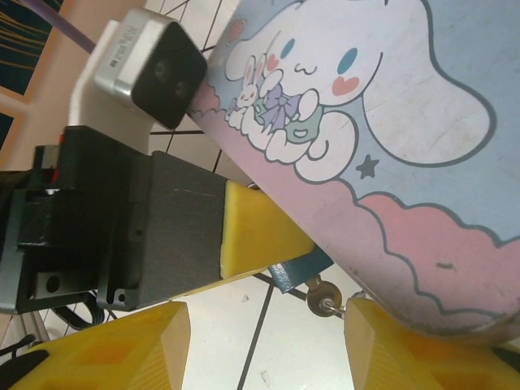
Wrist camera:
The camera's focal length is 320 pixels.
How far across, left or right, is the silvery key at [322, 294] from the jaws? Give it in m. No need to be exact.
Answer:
0.02m to the right.
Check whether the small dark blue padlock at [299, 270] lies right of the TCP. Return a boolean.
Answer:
True
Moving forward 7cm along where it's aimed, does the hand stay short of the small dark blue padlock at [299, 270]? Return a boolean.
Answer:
False
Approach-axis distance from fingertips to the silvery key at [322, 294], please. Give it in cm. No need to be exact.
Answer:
Roughly 3cm.
